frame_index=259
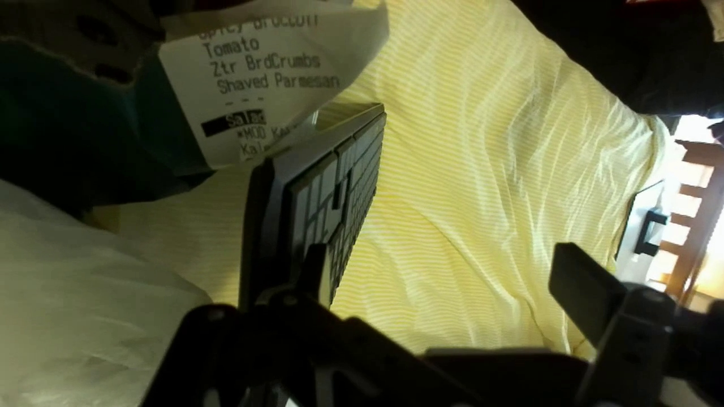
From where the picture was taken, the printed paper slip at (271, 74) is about 14 centimeters away.
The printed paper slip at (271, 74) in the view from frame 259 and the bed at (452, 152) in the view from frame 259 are 50 centimeters apart.
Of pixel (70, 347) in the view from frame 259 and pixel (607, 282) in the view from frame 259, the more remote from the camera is pixel (70, 347) in the view from frame 259.
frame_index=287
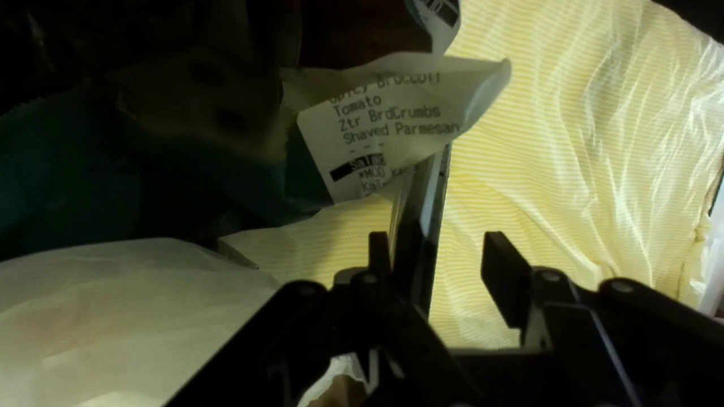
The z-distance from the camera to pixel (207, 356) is 15 centimeters.
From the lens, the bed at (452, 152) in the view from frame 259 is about 61 centimeters away.
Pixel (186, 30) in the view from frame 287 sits 15 centimeters from the camera.
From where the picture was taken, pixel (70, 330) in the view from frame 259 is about 15 centimeters away.
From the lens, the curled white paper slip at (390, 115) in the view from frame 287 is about 15 centimeters away.
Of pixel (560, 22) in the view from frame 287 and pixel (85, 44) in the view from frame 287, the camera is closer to pixel (85, 44) in the view from frame 287.
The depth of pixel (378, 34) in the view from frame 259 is 13 centimeters.
